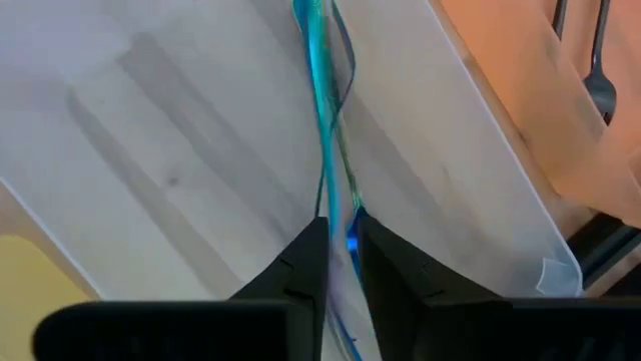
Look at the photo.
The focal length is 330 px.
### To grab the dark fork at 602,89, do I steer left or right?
right

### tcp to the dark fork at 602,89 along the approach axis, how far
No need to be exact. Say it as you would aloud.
five inches

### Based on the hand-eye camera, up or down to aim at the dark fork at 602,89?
up

